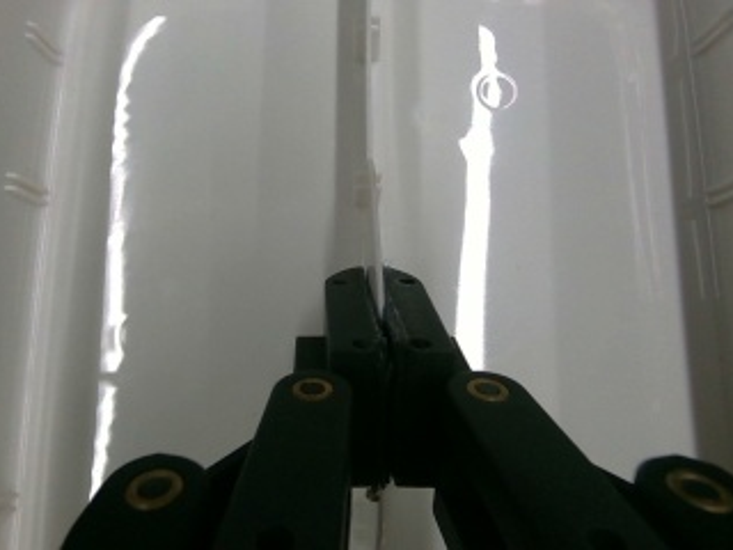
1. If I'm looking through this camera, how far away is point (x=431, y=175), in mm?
About 180 millimetres.
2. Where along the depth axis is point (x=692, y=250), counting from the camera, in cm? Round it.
About 18 centimetres.
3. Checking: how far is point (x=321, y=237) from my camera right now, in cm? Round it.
About 18 centimetres.
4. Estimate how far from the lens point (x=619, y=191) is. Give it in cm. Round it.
About 18 centimetres.
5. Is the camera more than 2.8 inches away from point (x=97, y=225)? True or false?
True.
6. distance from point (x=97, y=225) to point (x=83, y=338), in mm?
About 40 millimetres.
